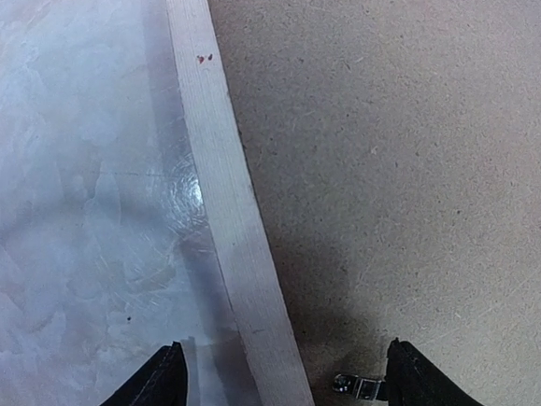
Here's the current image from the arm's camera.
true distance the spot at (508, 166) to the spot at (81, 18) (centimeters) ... 20
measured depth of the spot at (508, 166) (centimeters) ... 12
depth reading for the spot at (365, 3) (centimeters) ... 12
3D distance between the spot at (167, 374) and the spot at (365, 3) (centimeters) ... 15
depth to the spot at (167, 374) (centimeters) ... 8
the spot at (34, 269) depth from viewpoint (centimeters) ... 11
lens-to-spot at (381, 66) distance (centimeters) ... 12
